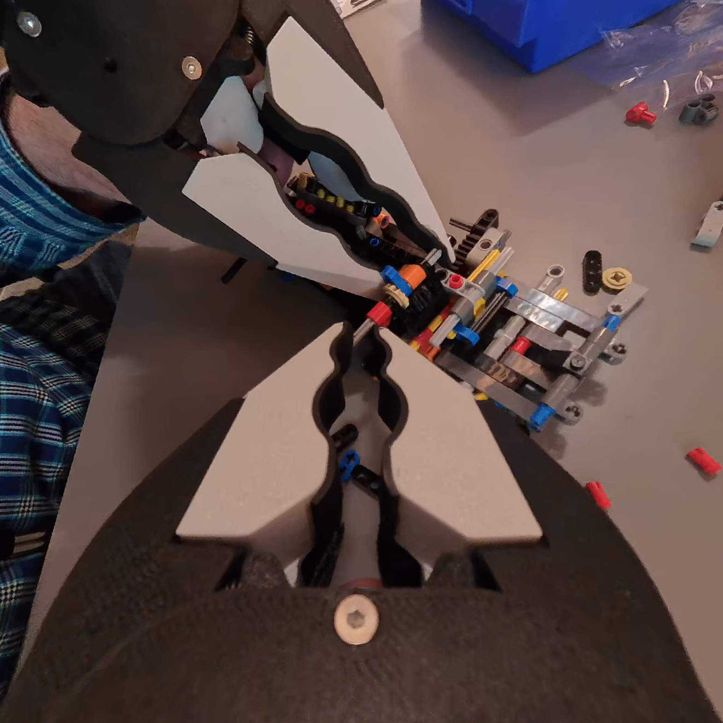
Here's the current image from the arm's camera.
Q1. Please report the distance between the lens and the surface at (x=631, y=68). I need it in cm.
A1. 23.9 cm.

Q2. Of the surface at (x=428, y=68) and the surface at (x=192, y=447), which sits deeper in the scene?
A2. The surface at (x=428, y=68).

Q3. the surface at (x=173, y=486) or the surface at (x=422, y=27) nearer to camera
A3. The surface at (x=173, y=486).

Q4. Would you say the surface at (x=63, y=371) or the surface at (x=85, y=583) is farther from the camera?
A4. The surface at (x=63, y=371).

